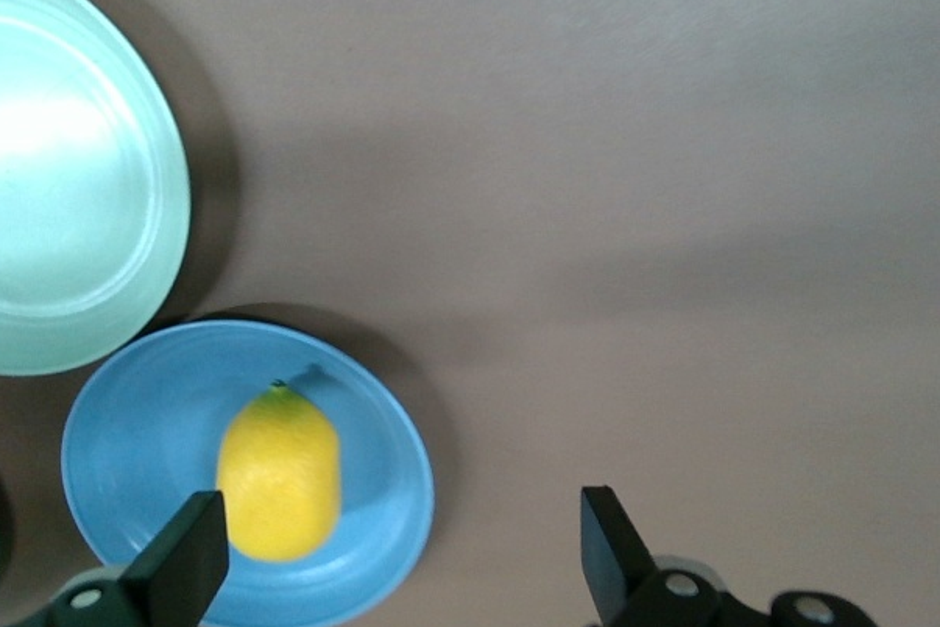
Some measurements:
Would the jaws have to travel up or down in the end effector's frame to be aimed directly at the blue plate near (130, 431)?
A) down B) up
A)

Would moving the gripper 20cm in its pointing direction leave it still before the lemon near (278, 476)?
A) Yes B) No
B)

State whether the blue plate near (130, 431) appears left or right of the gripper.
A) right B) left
B)

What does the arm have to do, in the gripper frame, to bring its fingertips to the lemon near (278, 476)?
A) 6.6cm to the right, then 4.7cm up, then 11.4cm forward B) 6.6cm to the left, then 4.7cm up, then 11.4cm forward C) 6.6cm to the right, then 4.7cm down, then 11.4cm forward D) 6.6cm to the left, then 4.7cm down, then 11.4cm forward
D)

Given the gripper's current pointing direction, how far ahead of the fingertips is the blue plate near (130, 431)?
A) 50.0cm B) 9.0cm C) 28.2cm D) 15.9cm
D)

